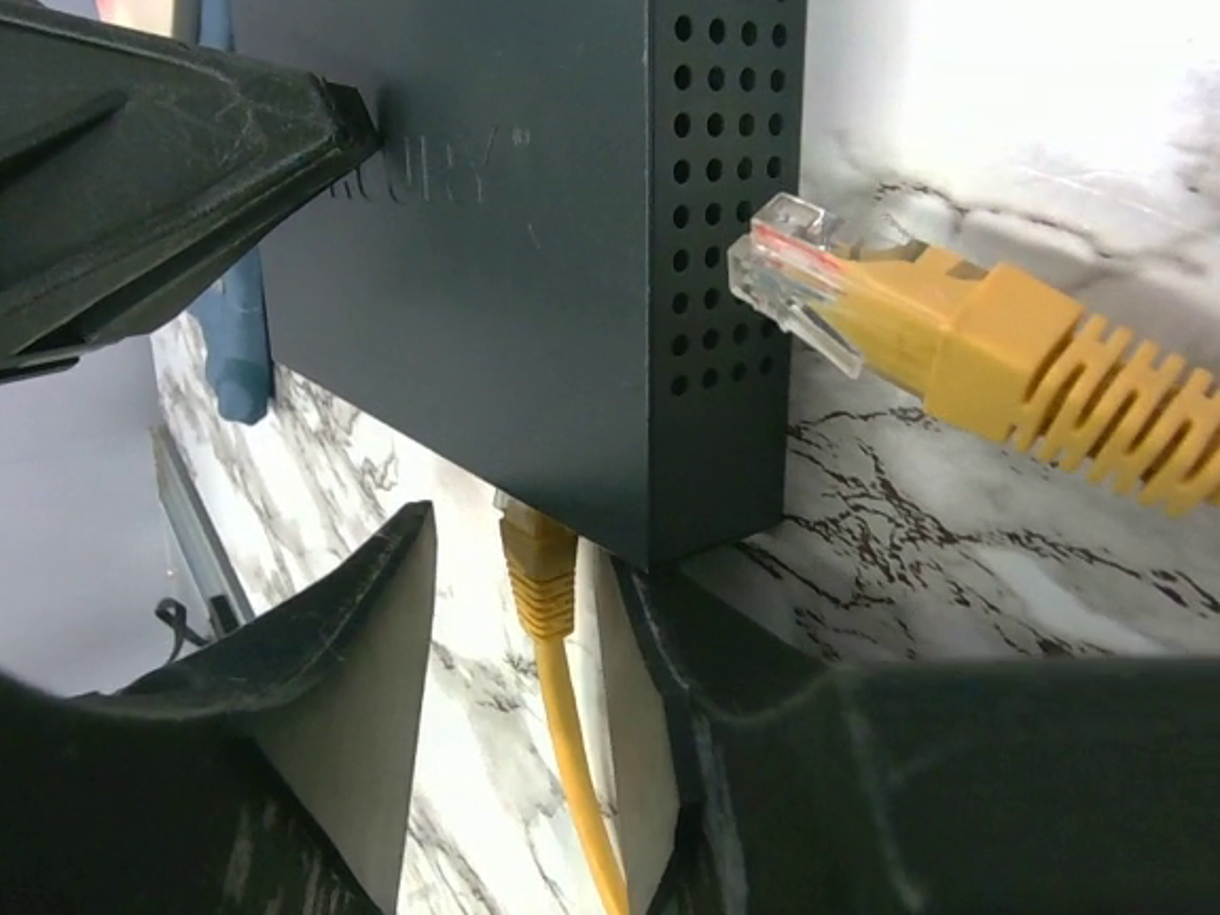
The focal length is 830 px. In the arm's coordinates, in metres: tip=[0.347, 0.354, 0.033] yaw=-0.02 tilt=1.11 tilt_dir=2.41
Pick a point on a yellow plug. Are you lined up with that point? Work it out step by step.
Yellow plug: pixel (539, 551)
Spot straight below the gripper: (513, 521)
Gap right in the picture ≈ 0.007 m
Gap up in the picture ≈ -0.003 m
Picture right, in the arm's axes = (cos(yaw), sin(yaw)) = (cos(-0.02), sin(-0.02)) = (1.000, -0.020)
Picture up, in the arm's axes = (-sin(yaw), cos(yaw)) = (0.020, 1.000)
Move = gap right × picture right + gap up × picture up = 0.007 × (1.000, -0.020) + (-0.003) × (0.020, 1.000) = (0.007, -0.003) m
Goal = tip + move = (0.347, 0.354) + (0.007, -0.003) = (0.354, 0.351) m
Length of the move = √(0.007² + (-0.003)²) = 0.008 m
Lined up (within 0.02 m)? 0.008 < 0.02, so yes
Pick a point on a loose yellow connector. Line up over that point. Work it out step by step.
Loose yellow connector: pixel (808, 291)
Spot straight below the gripper: (513, 521)
Gap right in the picture ≈ 0.068 m
Gap up in the picture ≈ 0.047 m
Picture right, in the arm's axes = (cos(yaw), sin(yaw)) = (cos(-0.02), sin(-0.02)) = (1.000, -0.020)
Picture up, in the arm's axes = (-sin(yaw), cos(yaw)) = (0.020, 1.000)
Move = gap right × picture right + gap up × picture up = 0.068 × (1.000, -0.020) + 0.047 × (0.020, 1.000) = (0.069, 0.046) m
Goal = tip + move = (0.347, 0.354) + (0.069, 0.046) = (0.416, 0.400) m
Length of the move = √(0.069² + 0.046²) = 0.083 m
Already lined up (within 0.02 m)? 0.083 ≥ 0.02, so no
